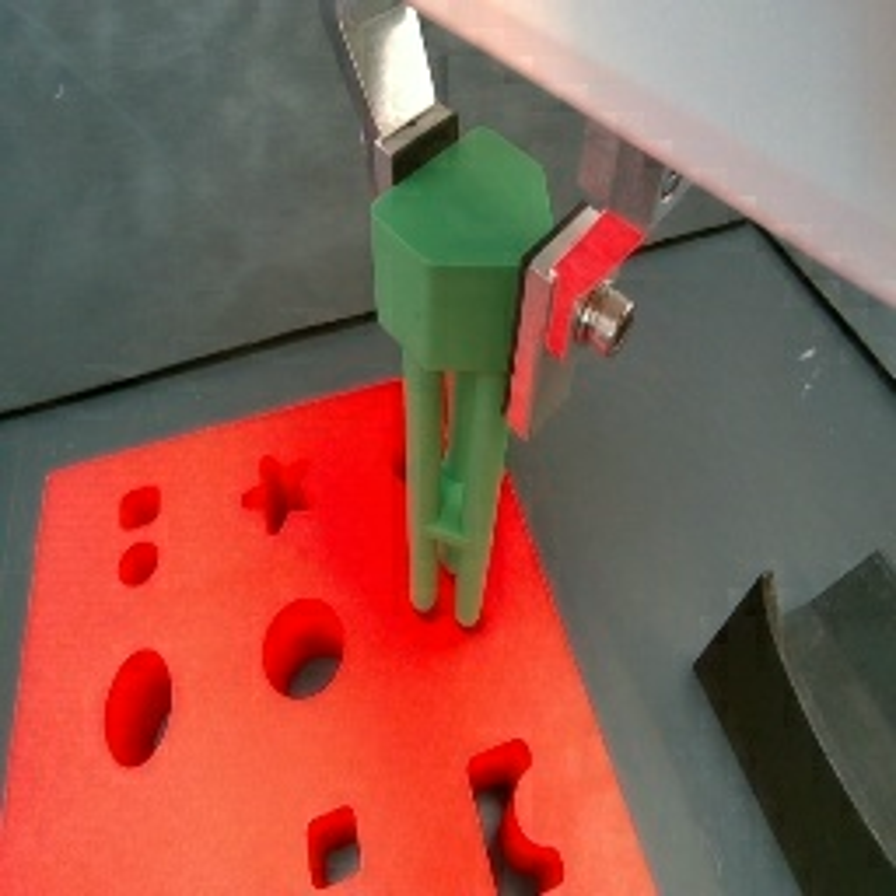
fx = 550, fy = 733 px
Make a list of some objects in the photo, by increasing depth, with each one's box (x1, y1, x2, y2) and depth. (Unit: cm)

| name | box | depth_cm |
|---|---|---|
| black curved block | [696, 553, 896, 896] | 22.6 |
| red board with holes | [0, 385, 654, 896] | 23.0 |

